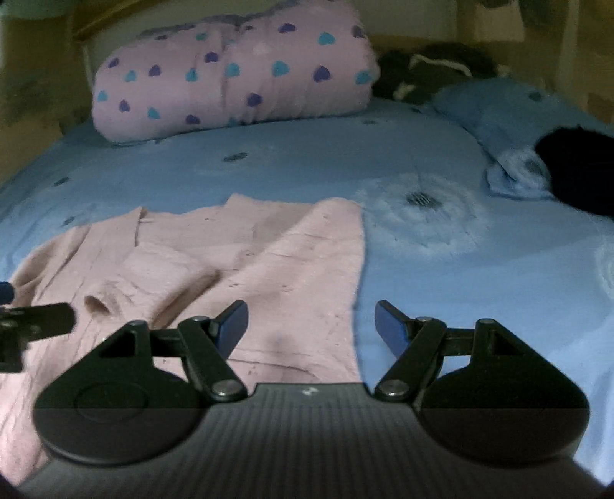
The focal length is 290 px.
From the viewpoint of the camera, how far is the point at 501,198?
334mm

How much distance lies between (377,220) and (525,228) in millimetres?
192

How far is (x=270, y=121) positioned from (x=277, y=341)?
67.5 centimetres

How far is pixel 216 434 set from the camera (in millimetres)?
41

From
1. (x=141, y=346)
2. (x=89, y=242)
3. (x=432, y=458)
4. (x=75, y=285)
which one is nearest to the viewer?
(x=432, y=458)

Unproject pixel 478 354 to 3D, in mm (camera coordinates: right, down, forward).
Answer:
(46, 32, 65)

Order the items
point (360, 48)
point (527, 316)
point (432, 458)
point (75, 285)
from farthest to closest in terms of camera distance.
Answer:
point (360, 48) → point (75, 285) → point (527, 316) → point (432, 458)

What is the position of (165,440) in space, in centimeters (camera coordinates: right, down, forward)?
(-2.7, 3.7, 3.7)

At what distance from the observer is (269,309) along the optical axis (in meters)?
0.220

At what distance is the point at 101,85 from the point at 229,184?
0.661m

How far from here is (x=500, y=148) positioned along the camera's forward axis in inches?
16.68

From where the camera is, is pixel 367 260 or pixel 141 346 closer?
pixel 141 346

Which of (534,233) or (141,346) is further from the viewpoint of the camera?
(534,233)

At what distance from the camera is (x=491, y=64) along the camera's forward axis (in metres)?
0.770

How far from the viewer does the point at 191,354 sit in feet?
0.231

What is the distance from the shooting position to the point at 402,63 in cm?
90.5

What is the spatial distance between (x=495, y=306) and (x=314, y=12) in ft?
2.533

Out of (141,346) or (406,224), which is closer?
(141,346)

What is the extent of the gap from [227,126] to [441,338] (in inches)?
31.00

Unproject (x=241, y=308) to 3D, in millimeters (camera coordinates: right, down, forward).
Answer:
(-32, 31, 122)

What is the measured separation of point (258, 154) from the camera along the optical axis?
0.556 meters

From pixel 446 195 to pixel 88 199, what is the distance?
66.2cm

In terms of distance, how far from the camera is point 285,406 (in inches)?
1.99
